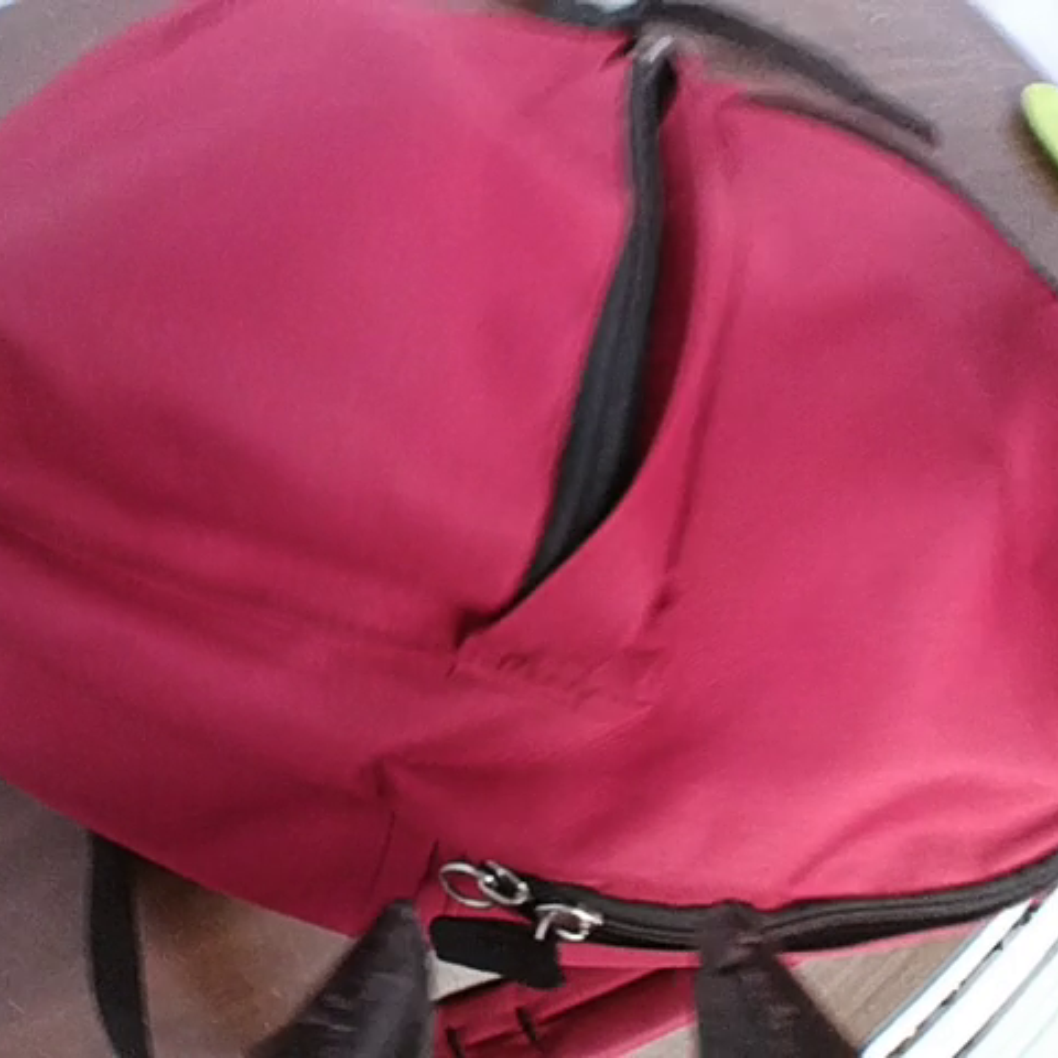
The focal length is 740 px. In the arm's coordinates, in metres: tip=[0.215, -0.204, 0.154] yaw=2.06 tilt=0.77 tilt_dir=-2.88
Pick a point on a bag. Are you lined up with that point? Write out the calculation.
Bag: pixel (508, 605)
Going straight down, the gripper lands at: (520, 900)
Gap right in the image ≈ -0.004 m
Gap up in the image ≈ 0.053 m
Image right, in the arm's axes = (cos(yaw), sin(yaw)) = (cos(2.06), sin(2.06)) = (-0.470, 0.883)
Image up, in the arm's axes = (-sin(yaw), cos(yaw)) = (-0.883, -0.470)
Move = gap right × image right + gap up × image up = -0.004 × (-0.470, 0.883) + 0.053 × (-0.883, -0.470) = (-0.045, -0.028) m
New position = tip + move = (0.215, -0.204) + (-0.045, -0.028) = (0.170, -0.232) m
Distance to move = √((-0.045)² + (-0.028)²) = 0.053 m
Lined up (within 0.02 m)? 0.053 ≥ 0.02, so no
